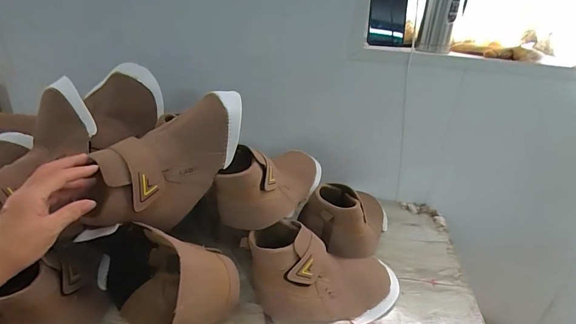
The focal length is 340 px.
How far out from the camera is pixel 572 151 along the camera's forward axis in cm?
78.8

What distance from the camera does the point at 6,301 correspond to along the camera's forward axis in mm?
415

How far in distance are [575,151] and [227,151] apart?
31.89 inches

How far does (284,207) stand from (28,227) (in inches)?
14.08

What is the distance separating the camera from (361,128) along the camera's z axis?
0.907 m

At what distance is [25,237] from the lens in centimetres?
34.6

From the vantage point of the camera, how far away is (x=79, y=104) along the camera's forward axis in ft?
1.684

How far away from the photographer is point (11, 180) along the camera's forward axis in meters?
0.468

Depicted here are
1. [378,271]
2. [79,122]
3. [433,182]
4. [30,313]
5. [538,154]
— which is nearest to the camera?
[30,313]

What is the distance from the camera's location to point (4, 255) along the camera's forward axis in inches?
13.35

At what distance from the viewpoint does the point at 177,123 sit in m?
0.562

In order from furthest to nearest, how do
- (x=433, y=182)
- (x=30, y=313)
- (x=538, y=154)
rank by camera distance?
(x=433, y=182) > (x=538, y=154) > (x=30, y=313)

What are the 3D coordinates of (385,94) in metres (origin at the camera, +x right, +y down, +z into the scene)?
(0.229, -0.156, 0.789)

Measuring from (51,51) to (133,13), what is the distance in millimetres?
377

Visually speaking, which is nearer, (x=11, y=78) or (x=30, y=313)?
(x=30, y=313)

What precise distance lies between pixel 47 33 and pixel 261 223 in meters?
0.713

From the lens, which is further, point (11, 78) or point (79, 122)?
point (11, 78)

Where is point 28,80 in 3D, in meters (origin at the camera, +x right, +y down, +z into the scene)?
(-0.702, -0.220, 0.914)

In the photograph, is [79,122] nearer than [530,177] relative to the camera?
Yes

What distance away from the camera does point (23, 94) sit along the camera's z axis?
0.960m

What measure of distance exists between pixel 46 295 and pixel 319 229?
421mm

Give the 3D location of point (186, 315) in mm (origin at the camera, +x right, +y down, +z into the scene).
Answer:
(-131, 197, 436)

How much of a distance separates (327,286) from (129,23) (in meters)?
0.600
